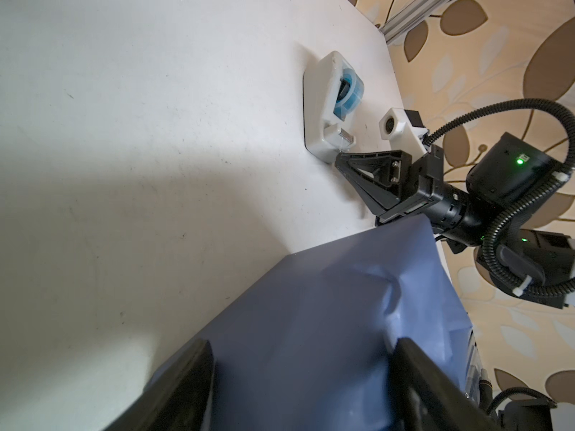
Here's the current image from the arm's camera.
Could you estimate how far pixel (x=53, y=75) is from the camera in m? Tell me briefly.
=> It's 0.143 m away.
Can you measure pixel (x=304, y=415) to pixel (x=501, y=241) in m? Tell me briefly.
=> Estimated: 0.269 m.
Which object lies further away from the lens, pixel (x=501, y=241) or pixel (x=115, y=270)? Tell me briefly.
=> Farther: pixel (x=501, y=241)
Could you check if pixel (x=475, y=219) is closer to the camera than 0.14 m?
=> no
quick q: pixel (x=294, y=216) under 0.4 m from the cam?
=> yes
